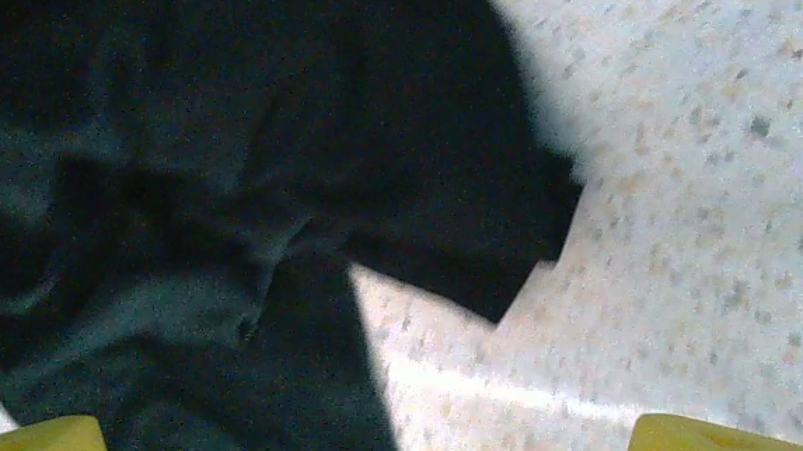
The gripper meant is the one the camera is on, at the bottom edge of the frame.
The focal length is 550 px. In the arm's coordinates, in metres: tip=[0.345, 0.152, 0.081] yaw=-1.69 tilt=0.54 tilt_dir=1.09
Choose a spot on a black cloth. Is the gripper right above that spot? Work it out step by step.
Black cloth: pixel (184, 107)
Going straight down, the gripper lands at: (477, 316)
Error right in the picture ≈ -0.072 m
Error up in the picture ≈ 0.054 m
Picture right, in the arm's axes = (cos(yaw), sin(yaw)) = (cos(-1.69), sin(-1.69)) = (-0.119, -0.993)
Picture up, in the arm's axes = (-sin(yaw), cos(yaw)) = (0.993, -0.119)
Move = error right · picture right + error up · picture up = -0.072 · (-0.119, -0.993) + 0.054 · (0.993, -0.119) = (0.062, 0.065) m
Target = tip + move = (0.345, 0.152) + (0.062, 0.065) = (0.407, 0.217) m
Length of the move = √(0.062² + 0.065²) = 0.090 m
Lined up (within 0.02 m)? 0.090 ≥ 0.02, so no
